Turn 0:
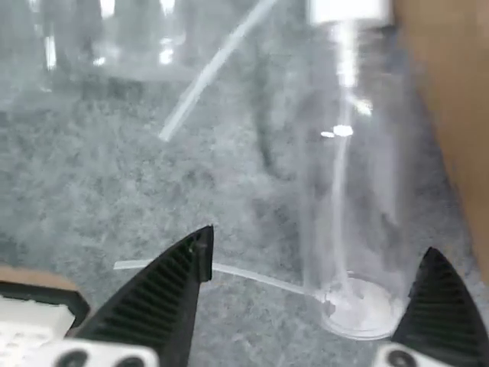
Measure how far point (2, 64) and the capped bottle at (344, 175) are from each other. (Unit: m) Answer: 0.142 metres
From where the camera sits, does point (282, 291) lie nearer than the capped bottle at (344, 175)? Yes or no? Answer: no
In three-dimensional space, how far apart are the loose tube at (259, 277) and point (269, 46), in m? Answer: 0.108 metres
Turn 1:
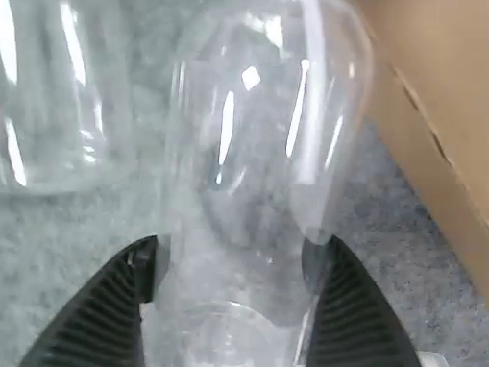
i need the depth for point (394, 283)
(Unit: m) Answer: 0.180 metres
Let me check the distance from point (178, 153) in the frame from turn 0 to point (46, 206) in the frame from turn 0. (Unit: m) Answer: 0.067 metres
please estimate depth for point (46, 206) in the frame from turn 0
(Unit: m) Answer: 0.157 metres
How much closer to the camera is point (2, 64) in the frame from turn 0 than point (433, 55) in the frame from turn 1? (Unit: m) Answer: 0.034 metres
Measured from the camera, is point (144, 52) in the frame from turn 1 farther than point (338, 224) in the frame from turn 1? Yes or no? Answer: no
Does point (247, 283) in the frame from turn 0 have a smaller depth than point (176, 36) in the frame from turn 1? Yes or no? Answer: no
